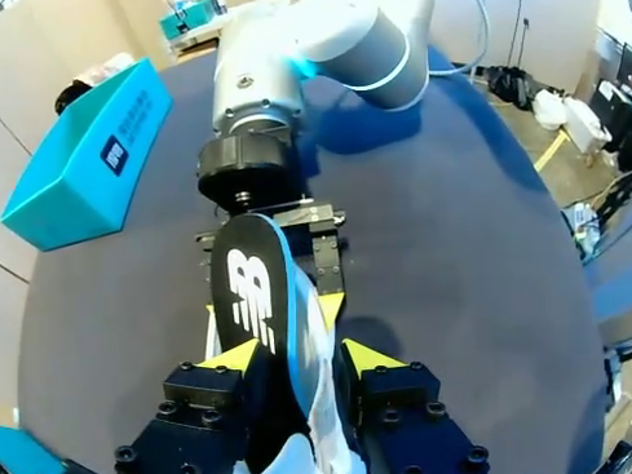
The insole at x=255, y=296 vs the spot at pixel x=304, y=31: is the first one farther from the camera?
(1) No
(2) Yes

1

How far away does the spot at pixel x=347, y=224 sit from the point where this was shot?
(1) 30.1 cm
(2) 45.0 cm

1

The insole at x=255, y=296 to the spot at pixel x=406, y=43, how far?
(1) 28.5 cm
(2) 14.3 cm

1

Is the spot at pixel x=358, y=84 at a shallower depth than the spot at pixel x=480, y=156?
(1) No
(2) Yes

2

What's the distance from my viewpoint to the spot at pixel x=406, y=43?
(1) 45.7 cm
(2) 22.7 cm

2

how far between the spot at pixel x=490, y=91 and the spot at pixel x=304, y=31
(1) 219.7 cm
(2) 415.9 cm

1

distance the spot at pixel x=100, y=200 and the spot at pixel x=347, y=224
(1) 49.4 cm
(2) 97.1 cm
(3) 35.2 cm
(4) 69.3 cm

3

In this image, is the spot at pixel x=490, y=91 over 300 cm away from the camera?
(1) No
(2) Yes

1

